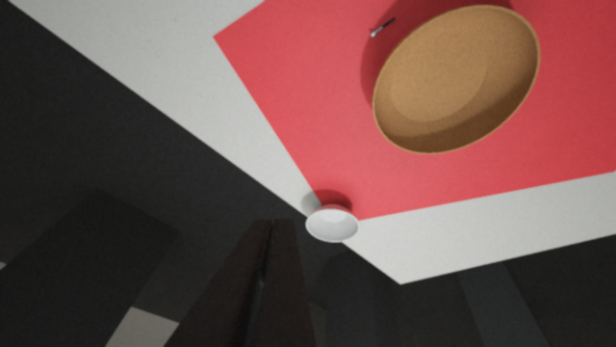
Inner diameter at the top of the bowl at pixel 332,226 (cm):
8
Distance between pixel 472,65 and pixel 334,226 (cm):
28
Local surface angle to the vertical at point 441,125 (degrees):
50
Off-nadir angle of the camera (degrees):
42
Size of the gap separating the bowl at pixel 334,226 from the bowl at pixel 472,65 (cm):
12
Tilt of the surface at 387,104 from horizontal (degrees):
40
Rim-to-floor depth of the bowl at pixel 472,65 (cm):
3
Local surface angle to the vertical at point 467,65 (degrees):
90
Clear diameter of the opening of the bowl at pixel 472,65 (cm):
12
